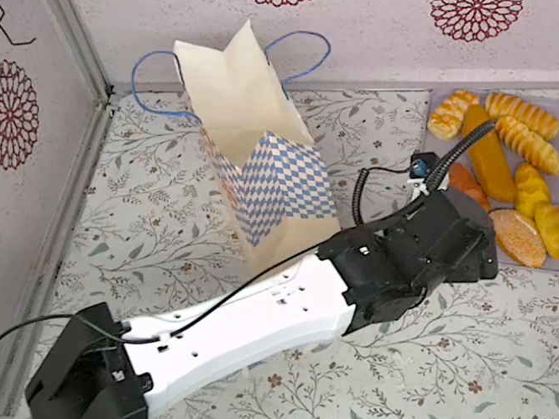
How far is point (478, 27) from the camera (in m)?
1.20
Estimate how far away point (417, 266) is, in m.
0.58
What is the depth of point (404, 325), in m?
0.93
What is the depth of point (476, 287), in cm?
96.9
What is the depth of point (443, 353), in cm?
90.1
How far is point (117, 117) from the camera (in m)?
1.20
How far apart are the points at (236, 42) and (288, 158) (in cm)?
21.5
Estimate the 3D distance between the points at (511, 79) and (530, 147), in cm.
25.5
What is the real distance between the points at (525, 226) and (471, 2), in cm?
42.9
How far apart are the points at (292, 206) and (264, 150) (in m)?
0.13
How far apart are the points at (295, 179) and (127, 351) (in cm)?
44.0
